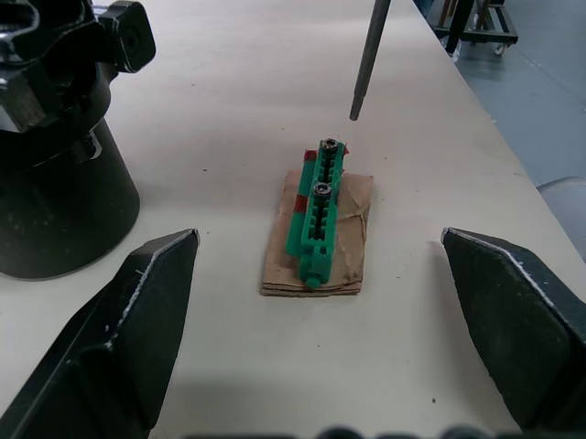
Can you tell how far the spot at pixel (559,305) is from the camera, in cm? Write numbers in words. six centimetres
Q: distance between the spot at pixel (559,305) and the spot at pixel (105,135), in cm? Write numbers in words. eleven centimetres
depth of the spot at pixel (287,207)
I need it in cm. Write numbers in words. twelve centimetres
